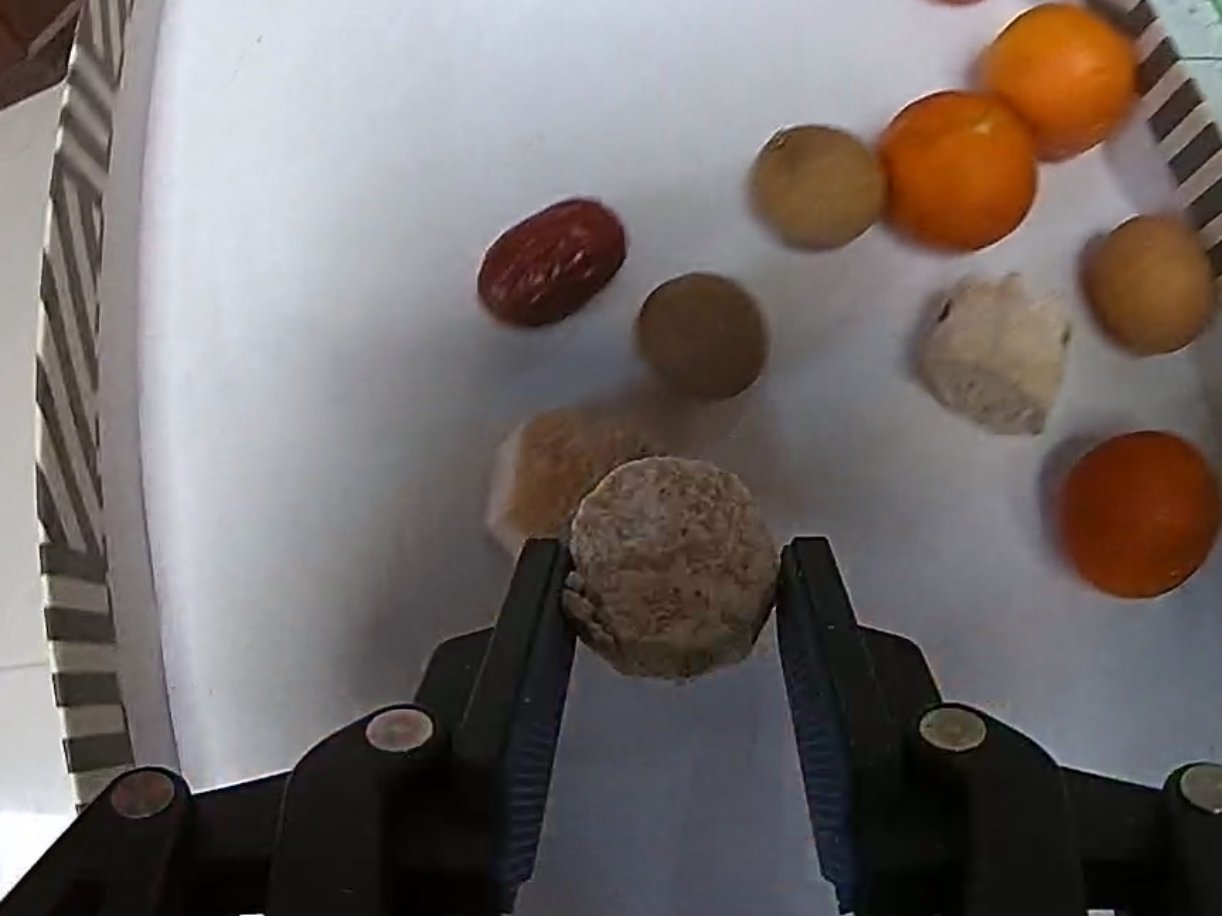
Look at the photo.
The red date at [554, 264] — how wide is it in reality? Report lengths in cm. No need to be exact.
About 2 cm
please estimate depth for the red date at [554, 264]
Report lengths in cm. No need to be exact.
About 15 cm
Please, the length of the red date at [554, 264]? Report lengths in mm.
About 30 mm
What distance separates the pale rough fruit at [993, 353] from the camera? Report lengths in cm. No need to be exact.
About 14 cm
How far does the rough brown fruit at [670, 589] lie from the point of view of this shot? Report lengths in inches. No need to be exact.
About 4 in
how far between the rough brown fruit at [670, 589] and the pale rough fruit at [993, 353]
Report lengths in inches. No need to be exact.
About 3 in
